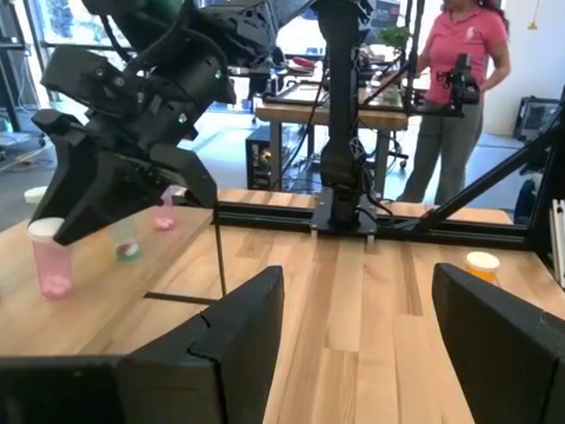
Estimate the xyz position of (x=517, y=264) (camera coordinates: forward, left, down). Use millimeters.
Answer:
(639, -421, 94)

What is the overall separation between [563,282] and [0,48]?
4.879m

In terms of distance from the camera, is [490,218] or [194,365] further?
[490,218]

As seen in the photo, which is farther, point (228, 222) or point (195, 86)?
point (228, 222)

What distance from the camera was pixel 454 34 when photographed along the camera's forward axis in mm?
1962

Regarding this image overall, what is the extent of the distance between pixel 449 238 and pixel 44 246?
2.085 ft

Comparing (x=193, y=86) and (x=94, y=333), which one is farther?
(x=193, y=86)

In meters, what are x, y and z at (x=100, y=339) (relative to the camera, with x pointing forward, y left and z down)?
(0.298, 0.135, 0.095)

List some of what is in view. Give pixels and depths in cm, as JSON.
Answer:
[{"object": "shelf board", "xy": [119, 307], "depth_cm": 31.9}]

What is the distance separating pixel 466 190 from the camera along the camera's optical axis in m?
0.675

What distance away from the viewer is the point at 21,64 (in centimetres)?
412.2

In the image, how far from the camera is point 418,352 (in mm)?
456

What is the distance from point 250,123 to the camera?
4818 mm

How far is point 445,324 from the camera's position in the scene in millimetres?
92

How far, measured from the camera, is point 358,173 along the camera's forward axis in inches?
26.92

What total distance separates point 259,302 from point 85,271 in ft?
1.102

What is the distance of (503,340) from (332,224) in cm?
66.7

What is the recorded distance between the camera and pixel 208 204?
0.312 m
